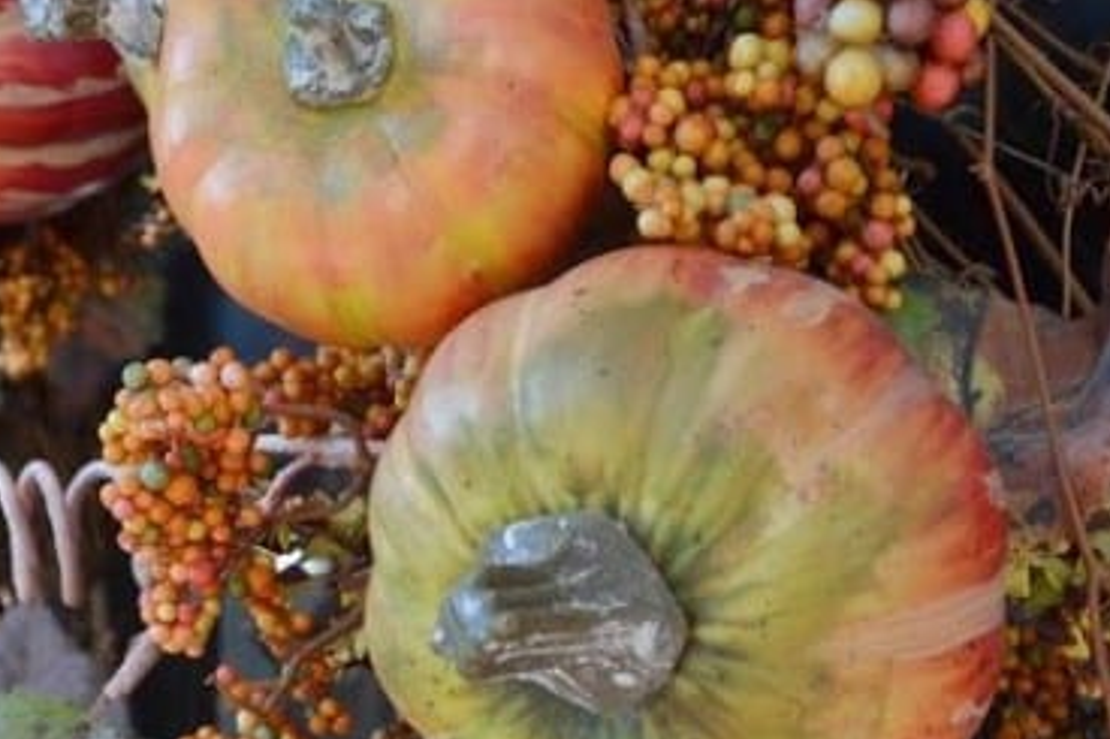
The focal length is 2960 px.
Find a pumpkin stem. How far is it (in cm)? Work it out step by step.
Location: (565, 613)
Opposite edges: (450, 592), (683, 634)
Size in pixels = √((683 - 450)² + (634 - 592)²) = 237 px
Actual size ≈ 4.0 cm
Depth = focal length · actual size / size in pixels = 2960 · 4.0 / 237 = 50.0 cm
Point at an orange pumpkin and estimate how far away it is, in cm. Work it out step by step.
Location: (686, 565)
Opposite edges: (414, 402), (969, 734)
Size in pixels = √((969 - 414)² + (734 - 402)²) = 647 px
Actual size ≈ 11.1 cm
Depth = focal length · actual size / size in pixels = 2960 · 11.1 / 647 = 50.8 cm
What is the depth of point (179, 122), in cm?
56.3
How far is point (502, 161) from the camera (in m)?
0.539
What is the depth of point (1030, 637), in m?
0.568
